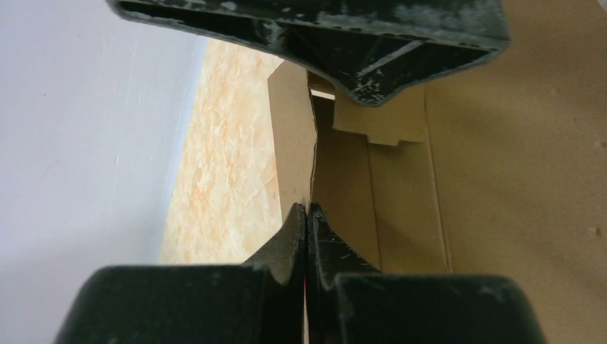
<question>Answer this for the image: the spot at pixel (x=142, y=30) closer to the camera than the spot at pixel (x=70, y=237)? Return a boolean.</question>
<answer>True</answer>
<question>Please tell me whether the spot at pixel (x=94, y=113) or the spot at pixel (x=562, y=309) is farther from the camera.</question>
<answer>The spot at pixel (x=94, y=113).</answer>
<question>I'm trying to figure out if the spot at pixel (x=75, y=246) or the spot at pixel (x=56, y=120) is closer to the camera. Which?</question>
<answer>The spot at pixel (x=56, y=120).</answer>
